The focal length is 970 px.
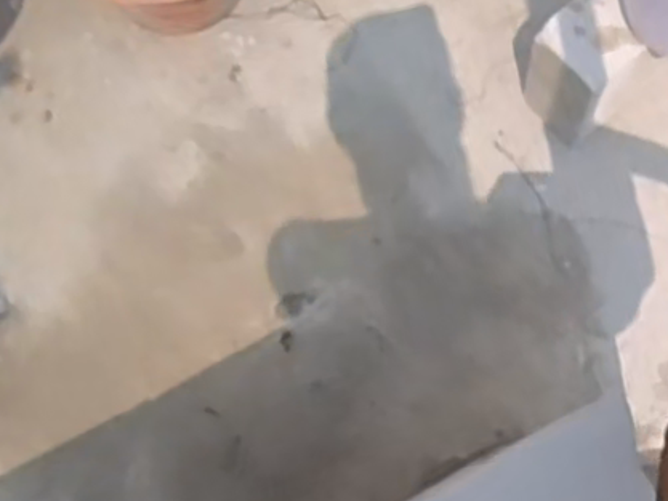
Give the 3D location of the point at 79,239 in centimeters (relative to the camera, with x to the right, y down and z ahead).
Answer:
(-33.1, -1.6, 132.0)

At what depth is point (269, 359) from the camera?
1.25 meters

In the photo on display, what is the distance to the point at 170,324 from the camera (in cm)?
128.7

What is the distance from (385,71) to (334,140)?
124 millimetres

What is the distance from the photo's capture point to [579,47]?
43.24 inches

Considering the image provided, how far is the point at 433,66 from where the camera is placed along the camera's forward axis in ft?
4.38

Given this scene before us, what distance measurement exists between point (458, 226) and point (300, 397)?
30.4 cm

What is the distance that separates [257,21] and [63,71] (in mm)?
281

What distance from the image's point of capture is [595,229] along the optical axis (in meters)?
1.26

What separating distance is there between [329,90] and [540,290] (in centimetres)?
40.0

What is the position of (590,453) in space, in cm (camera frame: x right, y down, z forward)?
(15.7, 12.3, 57.8)

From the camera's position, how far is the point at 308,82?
134.4 centimetres

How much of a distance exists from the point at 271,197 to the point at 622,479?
2.653 ft

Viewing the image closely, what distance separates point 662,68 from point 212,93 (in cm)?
62.3

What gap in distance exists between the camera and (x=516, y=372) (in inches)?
47.84

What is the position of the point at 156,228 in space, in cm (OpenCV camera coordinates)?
(-23.0, -3.1, 131.3)

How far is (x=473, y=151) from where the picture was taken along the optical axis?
1.30 metres

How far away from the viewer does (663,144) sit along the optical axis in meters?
1.30
